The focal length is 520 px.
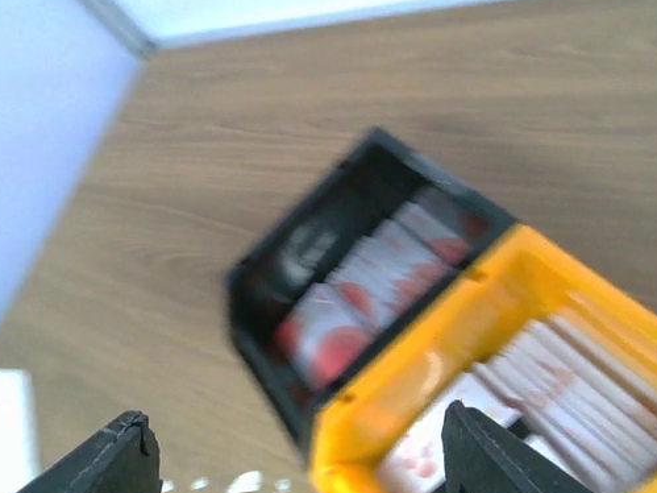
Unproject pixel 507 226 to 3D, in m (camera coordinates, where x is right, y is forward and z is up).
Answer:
(0.089, 0.262, 0.010)

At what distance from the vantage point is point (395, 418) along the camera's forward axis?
28.9 centimetres

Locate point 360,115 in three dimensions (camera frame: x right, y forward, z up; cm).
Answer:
(2.7, 45.8, 11.5)

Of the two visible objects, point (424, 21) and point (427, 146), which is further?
point (424, 21)

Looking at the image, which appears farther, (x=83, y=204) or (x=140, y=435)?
(x=83, y=204)

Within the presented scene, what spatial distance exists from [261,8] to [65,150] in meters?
0.327

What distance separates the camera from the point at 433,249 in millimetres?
358

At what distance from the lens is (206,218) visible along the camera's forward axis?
1.617 ft

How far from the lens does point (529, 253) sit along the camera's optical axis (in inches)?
9.88

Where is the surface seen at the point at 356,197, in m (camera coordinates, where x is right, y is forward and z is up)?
(0.018, 0.351, 0.033)

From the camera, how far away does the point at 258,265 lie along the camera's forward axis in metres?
0.338

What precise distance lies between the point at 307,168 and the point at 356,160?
134mm

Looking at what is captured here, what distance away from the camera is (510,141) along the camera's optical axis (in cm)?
37.6

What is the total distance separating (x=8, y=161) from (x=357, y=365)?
0.576 metres

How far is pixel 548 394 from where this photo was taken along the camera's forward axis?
27.6cm

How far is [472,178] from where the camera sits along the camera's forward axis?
0.377 metres

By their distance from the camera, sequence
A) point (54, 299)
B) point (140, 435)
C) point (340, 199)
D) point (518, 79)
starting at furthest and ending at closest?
point (54, 299)
point (518, 79)
point (340, 199)
point (140, 435)

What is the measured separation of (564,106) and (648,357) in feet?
0.657

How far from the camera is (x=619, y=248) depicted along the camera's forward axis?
12.18 inches

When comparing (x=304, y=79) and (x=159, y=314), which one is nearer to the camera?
(x=159, y=314)

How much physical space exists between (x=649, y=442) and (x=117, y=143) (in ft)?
2.006

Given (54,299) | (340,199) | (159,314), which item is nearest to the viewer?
(340,199)

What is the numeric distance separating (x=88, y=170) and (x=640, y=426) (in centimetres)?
62.5
